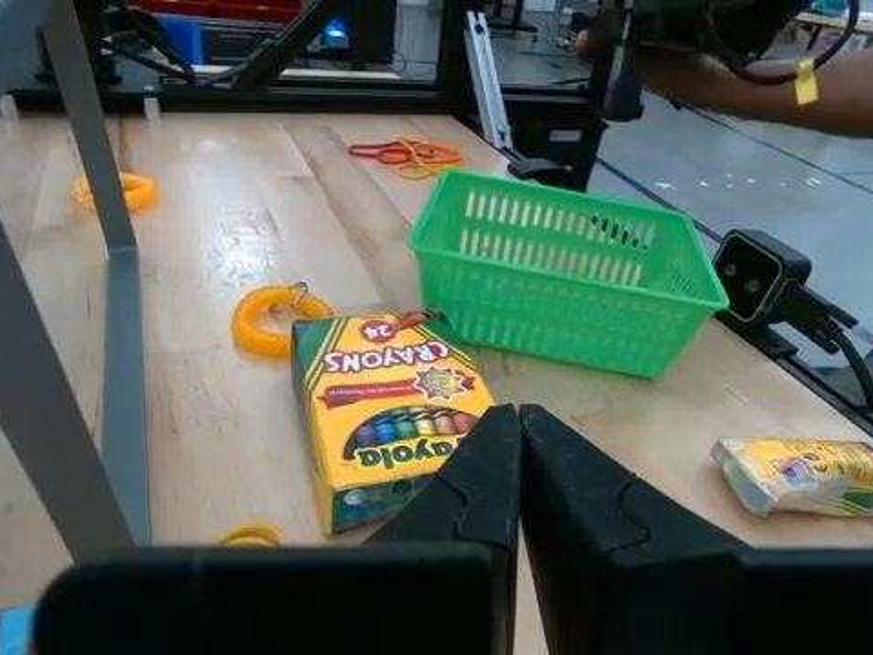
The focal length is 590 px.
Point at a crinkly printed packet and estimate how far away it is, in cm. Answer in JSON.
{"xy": [833, 479], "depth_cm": 24.0}
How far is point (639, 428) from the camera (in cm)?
27.9
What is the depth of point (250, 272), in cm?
34.3
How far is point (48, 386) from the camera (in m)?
0.122
